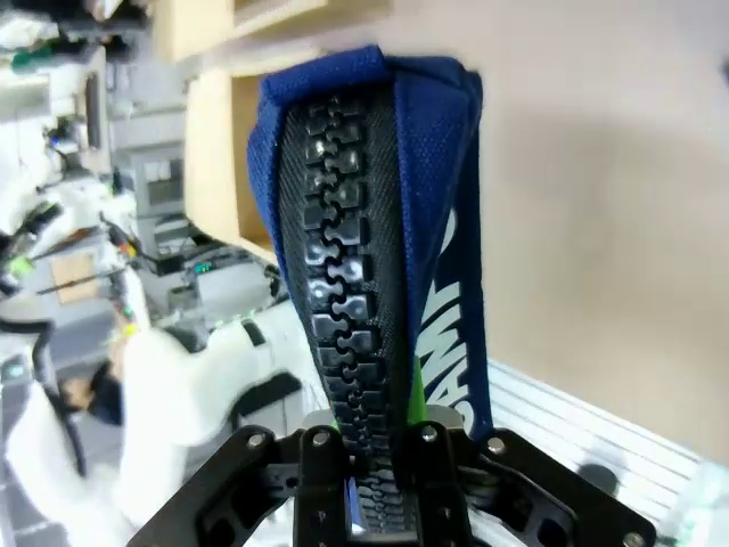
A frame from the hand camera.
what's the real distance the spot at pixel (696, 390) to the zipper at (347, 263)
About 333 millimetres
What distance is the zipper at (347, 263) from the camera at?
About 85 millimetres
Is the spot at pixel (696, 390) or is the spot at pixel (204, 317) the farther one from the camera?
The spot at pixel (204, 317)
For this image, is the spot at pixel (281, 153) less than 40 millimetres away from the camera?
No
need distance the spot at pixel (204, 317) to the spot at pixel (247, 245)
About 1888 millimetres
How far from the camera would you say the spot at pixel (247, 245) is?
About 540 millimetres
